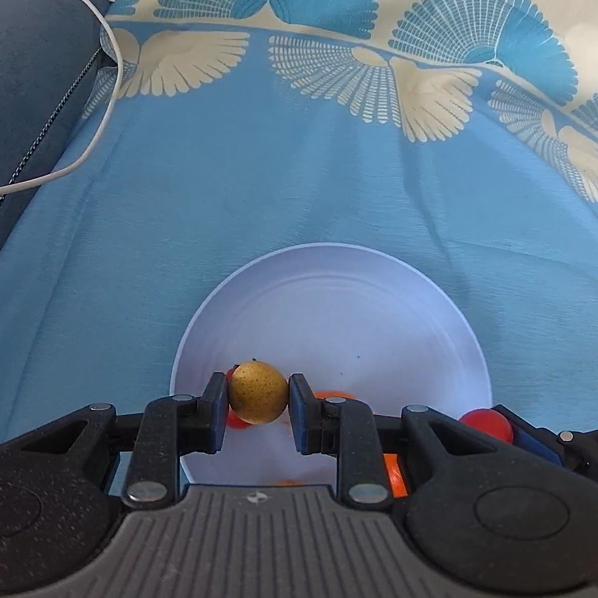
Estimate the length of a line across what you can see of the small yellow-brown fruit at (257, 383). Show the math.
True size ≈ 2.4 cm
Edges: (257, 360), (258, 425)
Size in pixels = sqrt((258 - 257)^2 + (425 - 360)^2) = 65 px
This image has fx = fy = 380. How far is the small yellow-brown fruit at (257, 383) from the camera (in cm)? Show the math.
Depth = focal length * true size / size in pixels = 380 * 2.4 / 65 = 14.0 cm
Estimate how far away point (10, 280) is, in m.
0.223
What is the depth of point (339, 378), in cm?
22.0
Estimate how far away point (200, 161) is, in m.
0.289
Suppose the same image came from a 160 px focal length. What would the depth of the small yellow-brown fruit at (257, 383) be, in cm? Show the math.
Depth = focal length * true size / size in pixels = 160 * 2.4 / 65 = 5.9 cm
